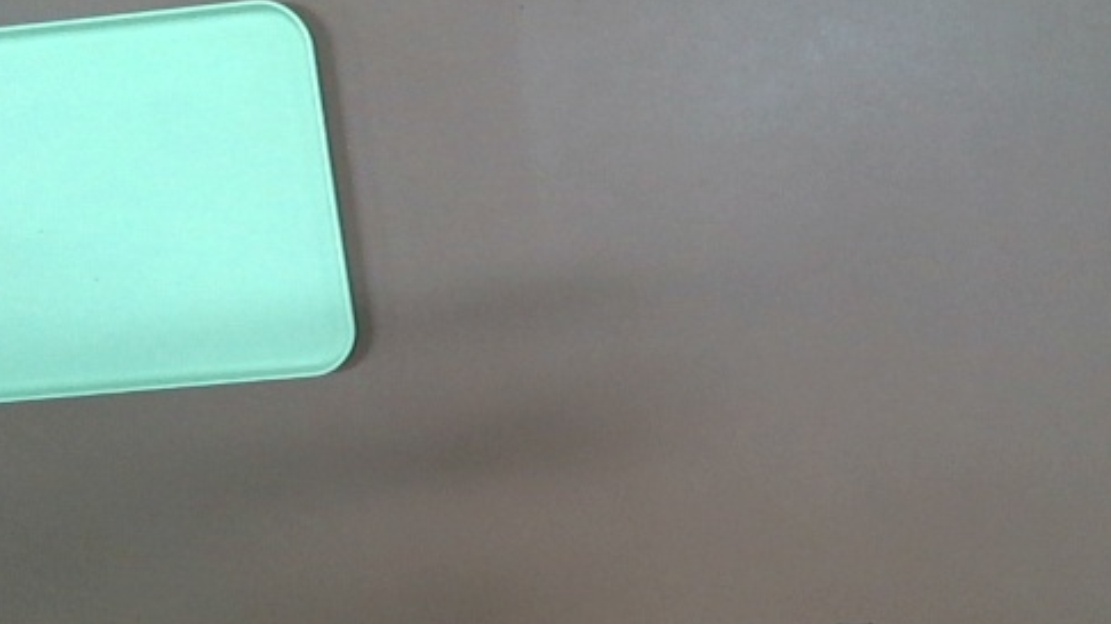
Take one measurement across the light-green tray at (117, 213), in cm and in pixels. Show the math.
True span ~ 26.8 cm
Opposite edges: (96, 19), (128, 390)
Span in the image = sqrt((128 - 96)**2 + (390 - 19)**2) = 372 px
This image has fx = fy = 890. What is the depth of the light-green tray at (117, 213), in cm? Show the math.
Depth = focal length * true span / span in the image = 890 * 26.8 / 372 = 64.1 cm
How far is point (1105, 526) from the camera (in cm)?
65.7
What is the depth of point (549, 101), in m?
0.616
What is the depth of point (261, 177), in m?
0.630
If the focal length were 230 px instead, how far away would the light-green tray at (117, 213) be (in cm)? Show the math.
Depth = focal length * true span / span in the image = 230 * 26.8 / 372 = 16.6 cm
